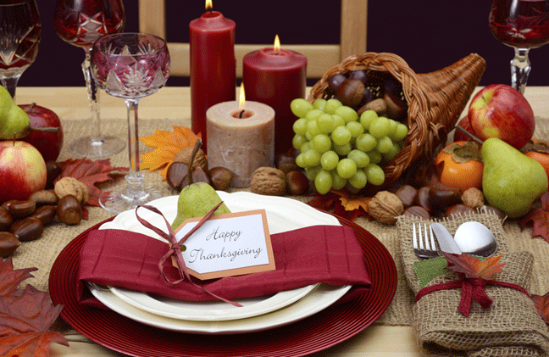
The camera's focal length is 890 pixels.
The object referred to as the crystal wine glass at column 130, row 84 is roughly 0.18 m long.
The longest side of the tall red candle at column 211, row 67 is approximately 0.17 m.
Side to side, the width of the tall red candle at column 211, row 67 is about 0.05 m.
In the depth comparison of the lit pillar candle at column 276, row 86 and the crystal wine glass at column 130, row 84, the closer one is the crystal wine glass.
